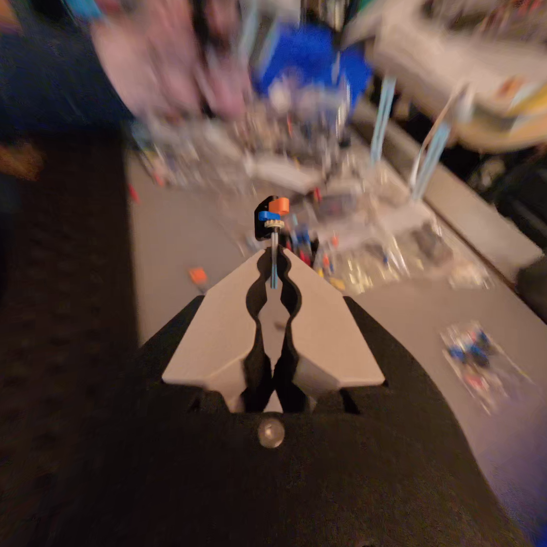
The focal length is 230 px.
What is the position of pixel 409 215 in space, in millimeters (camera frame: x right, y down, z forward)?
(218, -92, 368)

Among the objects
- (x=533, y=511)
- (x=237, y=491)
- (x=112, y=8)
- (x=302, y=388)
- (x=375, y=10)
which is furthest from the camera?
(x=112, y=8)

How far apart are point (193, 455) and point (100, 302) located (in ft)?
0.672

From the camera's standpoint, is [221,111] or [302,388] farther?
[221,111]

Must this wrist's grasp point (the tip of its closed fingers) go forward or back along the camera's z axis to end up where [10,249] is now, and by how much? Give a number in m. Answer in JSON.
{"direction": "forward", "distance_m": 0.132}

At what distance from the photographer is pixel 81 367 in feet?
0.559

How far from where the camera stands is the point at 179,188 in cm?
33.5

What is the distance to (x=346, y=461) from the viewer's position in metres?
0.045

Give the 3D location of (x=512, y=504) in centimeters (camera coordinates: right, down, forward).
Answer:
(19.7, 19.1, 19.0)

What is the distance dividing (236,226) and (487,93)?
301 mm

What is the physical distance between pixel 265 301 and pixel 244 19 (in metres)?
0.230

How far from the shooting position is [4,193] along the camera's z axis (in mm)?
336

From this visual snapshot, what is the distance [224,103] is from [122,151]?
18.1 centimetres

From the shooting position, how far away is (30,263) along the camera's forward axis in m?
0.209

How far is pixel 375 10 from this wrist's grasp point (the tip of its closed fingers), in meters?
0.570

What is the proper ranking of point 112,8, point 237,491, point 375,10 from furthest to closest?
point 112,8 > point 375,10 > point 237,491

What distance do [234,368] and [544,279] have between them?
46.7 cm

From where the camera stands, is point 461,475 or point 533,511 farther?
point 533,511

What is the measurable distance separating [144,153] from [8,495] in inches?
14.72

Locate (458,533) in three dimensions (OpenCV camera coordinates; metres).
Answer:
(0.030, 0.042, 0.037)

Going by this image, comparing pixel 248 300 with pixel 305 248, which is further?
pixel 305 248

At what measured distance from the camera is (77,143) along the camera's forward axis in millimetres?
313

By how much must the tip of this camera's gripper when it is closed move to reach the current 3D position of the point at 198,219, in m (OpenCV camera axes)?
(-0.101, -0.057, 0.155)

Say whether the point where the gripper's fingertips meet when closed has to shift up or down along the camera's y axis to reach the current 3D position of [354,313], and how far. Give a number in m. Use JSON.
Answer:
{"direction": "down", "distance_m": 0.030}

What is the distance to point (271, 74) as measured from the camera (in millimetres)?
525

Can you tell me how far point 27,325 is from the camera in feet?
0.593

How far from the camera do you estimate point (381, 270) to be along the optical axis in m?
0.319
